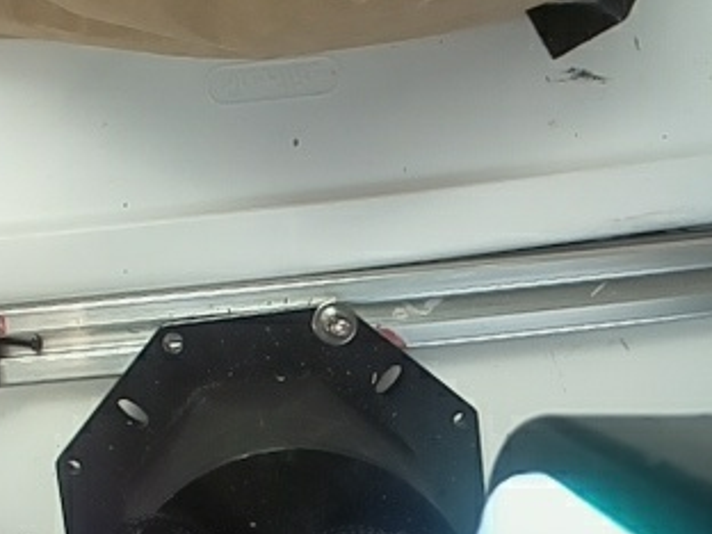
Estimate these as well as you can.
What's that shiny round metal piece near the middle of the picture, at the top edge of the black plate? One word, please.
Screw
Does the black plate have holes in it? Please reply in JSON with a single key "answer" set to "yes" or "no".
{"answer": "yes"}
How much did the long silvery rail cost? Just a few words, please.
Can't tell from the photo.
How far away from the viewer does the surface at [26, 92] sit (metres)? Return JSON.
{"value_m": 0.259}
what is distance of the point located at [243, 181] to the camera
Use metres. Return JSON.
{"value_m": 0.275}
